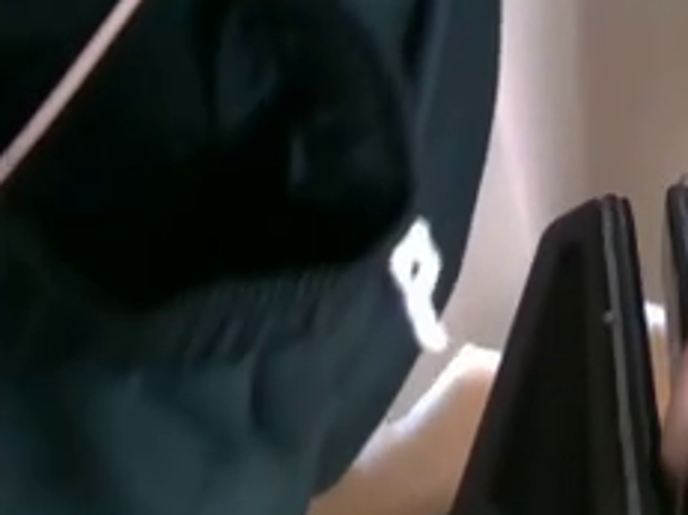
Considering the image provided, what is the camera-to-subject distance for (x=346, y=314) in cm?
29.5

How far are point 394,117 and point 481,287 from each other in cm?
73.0

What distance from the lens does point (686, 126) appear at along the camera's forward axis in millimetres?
822

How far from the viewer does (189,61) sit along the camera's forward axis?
32.3 centimetres

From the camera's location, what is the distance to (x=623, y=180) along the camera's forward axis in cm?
94.5

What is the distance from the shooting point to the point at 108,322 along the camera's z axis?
10.14 inches

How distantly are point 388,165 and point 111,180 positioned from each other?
0.274ft

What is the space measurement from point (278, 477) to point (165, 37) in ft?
0.48

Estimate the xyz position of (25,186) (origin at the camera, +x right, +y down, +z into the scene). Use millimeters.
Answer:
(-87, -20, 302)

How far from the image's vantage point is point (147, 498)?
0.979ft

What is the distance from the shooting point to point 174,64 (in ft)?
1.05

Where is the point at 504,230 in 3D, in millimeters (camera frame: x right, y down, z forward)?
(148, -25, 889)

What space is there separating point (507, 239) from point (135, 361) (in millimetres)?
663

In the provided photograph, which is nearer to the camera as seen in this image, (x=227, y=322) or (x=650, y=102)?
(x=227, y=322)

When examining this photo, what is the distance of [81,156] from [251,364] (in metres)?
0.08

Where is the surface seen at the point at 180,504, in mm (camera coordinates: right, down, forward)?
(-47, 74, 307)

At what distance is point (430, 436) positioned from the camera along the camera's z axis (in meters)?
1.22

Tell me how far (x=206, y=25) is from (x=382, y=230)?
0.278 feet

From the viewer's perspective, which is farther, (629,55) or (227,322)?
(629,55)

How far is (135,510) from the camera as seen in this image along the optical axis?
0.30 metres
